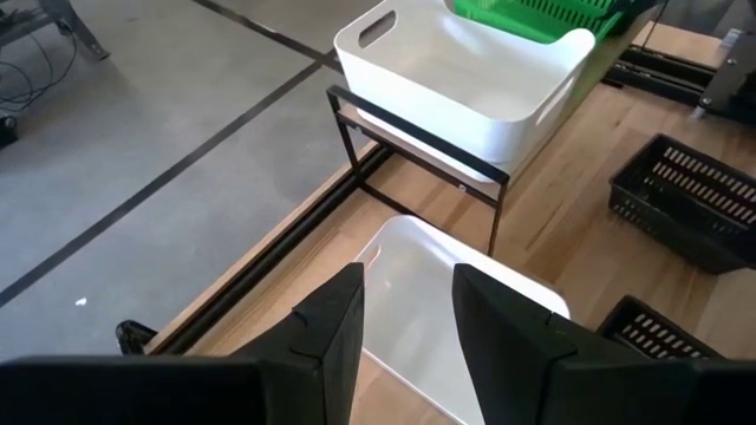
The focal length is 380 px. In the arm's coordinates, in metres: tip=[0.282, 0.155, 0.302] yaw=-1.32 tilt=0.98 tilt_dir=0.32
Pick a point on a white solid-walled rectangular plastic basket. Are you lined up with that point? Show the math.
White solid-walled rectangular plastic basket: pixel (410, 255)
Spot straight below the gripper: below the image
Gap right in the image ~ -0.008 m
Gap up in the image ~ 0.181 m
Image right, in the arm's axes = (cos(yaw), sin(yaw)) = (cos(-1.32), sin(-1.32)) = (0.248, -0.969)
Image up, in the arm's axes = (-sin(yaw), cos(yaw)) = (0.969, 0.248)
Move = gap right * image right + gap up * image up = -0.008 * (0.248, -0.969) + 0.181 * (0.969, 0.248) = (0.173, 0.053) m
New position = tip + move = (0.282, 0.155) + (0.173, 0.053) = (0.455, 0.208) m
Distance to move = sqrt(0.173**2 + 0.053**2) = 0.181 m
Lined up (within 0.02 m)? 0.181 >= 0.02, so no
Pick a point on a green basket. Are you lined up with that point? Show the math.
Green basket: pixel (539, 19)
Spot straight below the gripper: below the image
Gap right in the image ~ 0.136 m
Gap up in the image ~ 0.330 m
Image right, in the arm's axes = (cos(yaw), sin(yaw)) = (cos(-1.32), sin(-1.32)) = (0.248, -0.969)
Image up, in the arm's axes = (-sin(yaw), cos(yaw)) = (0.969, 0.248)
Move = gap right * image right + gap up * image up = 0.136 * (0.248, -0.969) + 0.330 * (0.969, 0.248) = (0.353, -0.050) m
New position = tip + move = (0.282, 0.155) + (0.353, -0.050) = (0.635, 0.105) m
Distance to move = sqrt(0.353**2 + (-0.050)**2) = 0.357 m
Lined up (within 0.02 m)? 0.357 >= 0.02, so no
